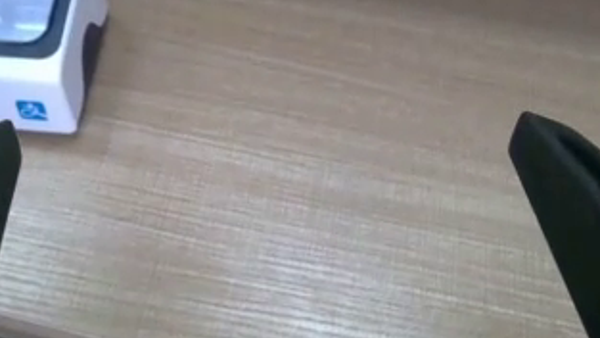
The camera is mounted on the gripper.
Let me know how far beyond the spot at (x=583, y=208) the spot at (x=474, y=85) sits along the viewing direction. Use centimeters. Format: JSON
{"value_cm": 35.5}
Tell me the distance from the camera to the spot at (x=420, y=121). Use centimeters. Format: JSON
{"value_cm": 43.9}
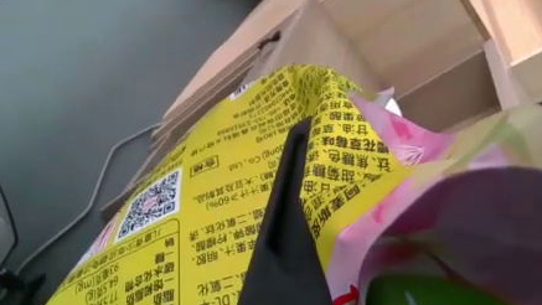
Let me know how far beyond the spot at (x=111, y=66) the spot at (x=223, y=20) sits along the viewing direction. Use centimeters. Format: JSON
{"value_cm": 57.9}
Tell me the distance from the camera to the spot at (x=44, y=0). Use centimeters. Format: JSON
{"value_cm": 126.8}
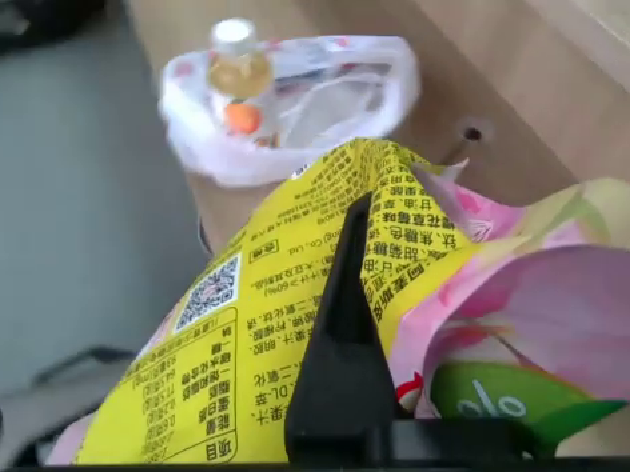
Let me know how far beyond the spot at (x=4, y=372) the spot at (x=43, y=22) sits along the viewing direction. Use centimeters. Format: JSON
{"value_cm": 55.6}
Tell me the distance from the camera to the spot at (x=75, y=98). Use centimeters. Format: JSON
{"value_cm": 165.4}
